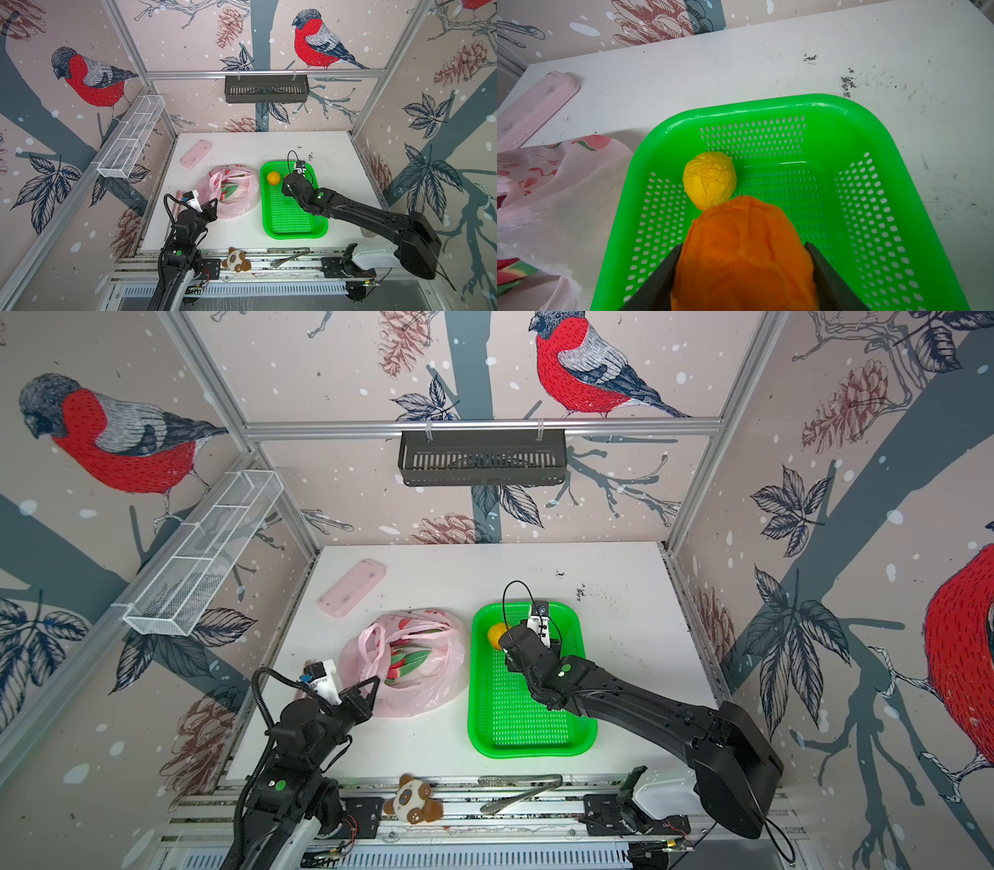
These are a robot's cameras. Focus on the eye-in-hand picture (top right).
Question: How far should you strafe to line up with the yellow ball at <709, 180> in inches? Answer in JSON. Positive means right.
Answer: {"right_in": -1.5}

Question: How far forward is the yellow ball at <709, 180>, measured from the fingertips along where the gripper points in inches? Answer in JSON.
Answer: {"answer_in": 4.2}

